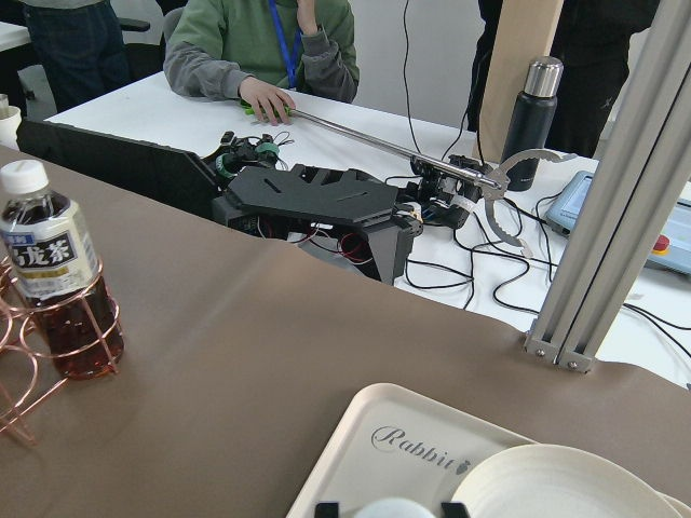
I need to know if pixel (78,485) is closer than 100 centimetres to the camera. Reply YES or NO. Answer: YES
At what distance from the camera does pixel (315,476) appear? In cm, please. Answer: Depth: 41 centimetres.
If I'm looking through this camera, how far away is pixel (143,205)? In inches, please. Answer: Approximately 29 inches.
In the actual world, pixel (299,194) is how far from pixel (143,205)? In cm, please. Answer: That's roughly 23 centimetres.
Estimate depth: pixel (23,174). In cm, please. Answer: 38 centimetres, roughly.
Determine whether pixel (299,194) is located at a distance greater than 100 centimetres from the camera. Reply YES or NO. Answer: NO
